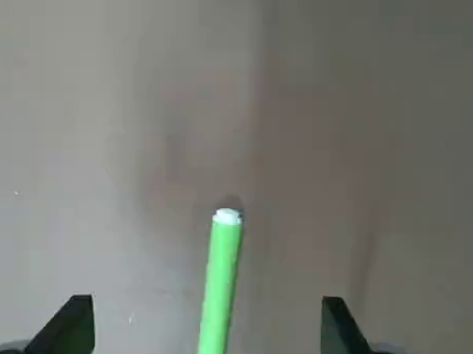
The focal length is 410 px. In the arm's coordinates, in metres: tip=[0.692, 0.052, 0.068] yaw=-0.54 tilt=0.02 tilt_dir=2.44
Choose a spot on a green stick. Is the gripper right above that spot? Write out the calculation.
Green stick: pixel (219, 301)
Going straight down, the gripper lands at: (216, 266)
Gap right in the picture ≈ 0.001 m
Gap up in the picture ≈ -0.018 m
Picture right, in the arm's axes = (cos(yaw), sin(yaw)) = (cos(-0.54), sin(-0.54)) = (0.858, -0.514)
Picture up, in the arm's axes = (-sin(yaw), cos(yaw)) = (0.514, 0.858)
Move = gap right * picture right + gap up * picture up = 0.001 * (0.858, -0.514) + (-0.018) * (0.514, 0.858) = (-0.008, -0.016) m
New position = tip + move = (0.692, 0.052) + (-0.008, -0.016) = (0.684, 0.036) m
Length of the move = sqrt((-0.008)^2 + (-0.016)^2) = 0.018 m
Lined up (within 0.02 m)? 0.018 < 0.02, so yes
